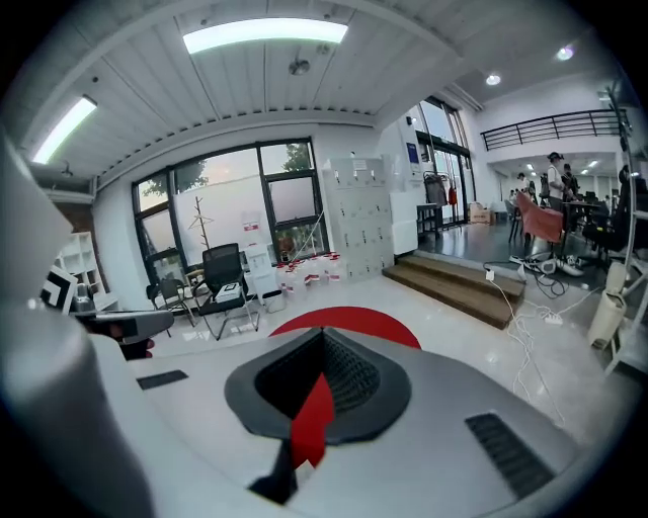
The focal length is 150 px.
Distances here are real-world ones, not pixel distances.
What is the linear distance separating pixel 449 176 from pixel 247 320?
5.795 m

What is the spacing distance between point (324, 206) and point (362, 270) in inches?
48.41

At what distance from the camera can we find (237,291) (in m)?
1.392

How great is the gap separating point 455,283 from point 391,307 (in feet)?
2.706

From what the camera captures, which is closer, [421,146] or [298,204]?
[298,204]

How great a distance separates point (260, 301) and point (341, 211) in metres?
1.670

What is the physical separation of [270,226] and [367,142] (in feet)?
7.566

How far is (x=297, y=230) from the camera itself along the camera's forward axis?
259.7 cm

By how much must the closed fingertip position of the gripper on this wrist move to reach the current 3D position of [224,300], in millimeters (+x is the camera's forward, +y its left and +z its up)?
(1208, 987, -387)

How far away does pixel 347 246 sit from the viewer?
210.2cm

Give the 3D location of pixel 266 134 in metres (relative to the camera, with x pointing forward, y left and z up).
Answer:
(1.995, 0.945, 1.982)

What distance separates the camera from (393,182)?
231.2 cm

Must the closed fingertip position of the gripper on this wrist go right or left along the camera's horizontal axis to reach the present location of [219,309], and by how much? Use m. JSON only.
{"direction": "left", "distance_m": 0.993}

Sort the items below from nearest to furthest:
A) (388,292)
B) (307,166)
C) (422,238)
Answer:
(388,292) < (307,166) < (422,238)

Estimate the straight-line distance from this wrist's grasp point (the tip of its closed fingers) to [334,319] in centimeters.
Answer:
47.3

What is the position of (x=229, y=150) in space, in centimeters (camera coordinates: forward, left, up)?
(202.5, 162.1, 179.7)

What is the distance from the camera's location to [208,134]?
5.122 feet

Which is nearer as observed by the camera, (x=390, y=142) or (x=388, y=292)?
(x=388, y=292)

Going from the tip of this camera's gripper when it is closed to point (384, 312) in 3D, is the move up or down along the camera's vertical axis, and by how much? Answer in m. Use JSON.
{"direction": "down", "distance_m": 0.529}

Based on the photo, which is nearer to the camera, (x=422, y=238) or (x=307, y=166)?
(x=307, y=166)

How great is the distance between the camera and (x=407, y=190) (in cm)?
276.3

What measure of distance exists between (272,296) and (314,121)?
2692 millimetres

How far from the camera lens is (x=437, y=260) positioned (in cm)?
194.8

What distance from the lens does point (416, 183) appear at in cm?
280.6

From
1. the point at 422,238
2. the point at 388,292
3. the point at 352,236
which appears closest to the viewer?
the point at 388,292

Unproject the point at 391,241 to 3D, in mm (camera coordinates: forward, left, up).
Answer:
(2305, -1046, 240)

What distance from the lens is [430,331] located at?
1.079 metres
